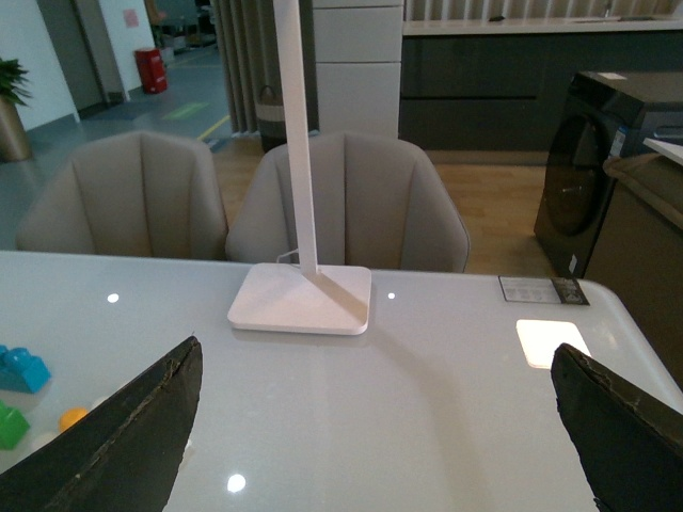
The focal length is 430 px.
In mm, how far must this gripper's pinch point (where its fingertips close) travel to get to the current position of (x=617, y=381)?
50

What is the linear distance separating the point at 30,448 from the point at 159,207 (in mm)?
650

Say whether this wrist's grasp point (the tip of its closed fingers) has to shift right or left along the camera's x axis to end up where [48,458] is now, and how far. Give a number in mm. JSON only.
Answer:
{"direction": "left", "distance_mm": 52}

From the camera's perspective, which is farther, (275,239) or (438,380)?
(275,239)

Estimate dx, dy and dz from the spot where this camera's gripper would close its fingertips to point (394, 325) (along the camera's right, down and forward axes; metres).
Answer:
(0.075, 0.080, 0.574)

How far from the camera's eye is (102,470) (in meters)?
0.065

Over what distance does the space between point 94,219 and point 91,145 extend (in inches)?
6.87

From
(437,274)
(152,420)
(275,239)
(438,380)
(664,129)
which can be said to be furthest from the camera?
(664,129)

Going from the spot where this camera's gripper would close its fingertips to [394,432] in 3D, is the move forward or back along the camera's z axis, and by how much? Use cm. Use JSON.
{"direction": "forward", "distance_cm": 41.5}

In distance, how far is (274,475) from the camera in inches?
18.59

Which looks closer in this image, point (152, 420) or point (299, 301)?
point (152, 420)

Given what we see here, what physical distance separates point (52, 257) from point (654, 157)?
1.824m

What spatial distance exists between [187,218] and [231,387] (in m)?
0.559

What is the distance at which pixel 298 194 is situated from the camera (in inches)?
26.23

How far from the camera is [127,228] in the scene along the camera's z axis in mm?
1045

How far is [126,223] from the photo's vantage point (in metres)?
1.041

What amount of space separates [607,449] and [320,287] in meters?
0.653

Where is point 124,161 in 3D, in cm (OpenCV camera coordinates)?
(-52.0, -23.8, 101.1)

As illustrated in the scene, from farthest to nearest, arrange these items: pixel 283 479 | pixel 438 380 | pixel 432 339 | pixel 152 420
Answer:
pixel 432 339 → pixel 438 380 → pixel 283 479 → pixel 152 420

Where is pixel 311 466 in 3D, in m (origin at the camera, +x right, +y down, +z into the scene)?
(-0.035, 0.234, 0.481)

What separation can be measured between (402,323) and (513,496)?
29.0cm

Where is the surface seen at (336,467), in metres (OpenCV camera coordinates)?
(-0.006, 0.234, 0.479)

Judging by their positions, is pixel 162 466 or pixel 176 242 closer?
pixel 162 466

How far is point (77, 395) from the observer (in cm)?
55.2

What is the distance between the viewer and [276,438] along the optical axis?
510 millimetres

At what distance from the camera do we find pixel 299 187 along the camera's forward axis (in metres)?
0.660

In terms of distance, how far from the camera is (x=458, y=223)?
0.886 metres
